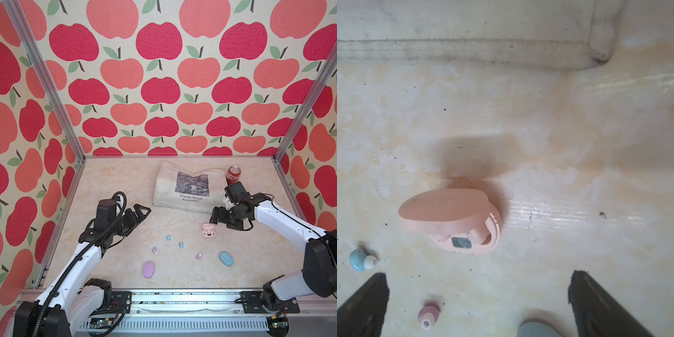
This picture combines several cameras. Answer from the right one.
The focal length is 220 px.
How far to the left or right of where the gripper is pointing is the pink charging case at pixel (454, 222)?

Left: 13 millimetres

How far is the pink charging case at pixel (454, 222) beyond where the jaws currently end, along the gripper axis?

30 millimetres

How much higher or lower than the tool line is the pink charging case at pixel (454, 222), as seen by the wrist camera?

Up: 6 millimetres

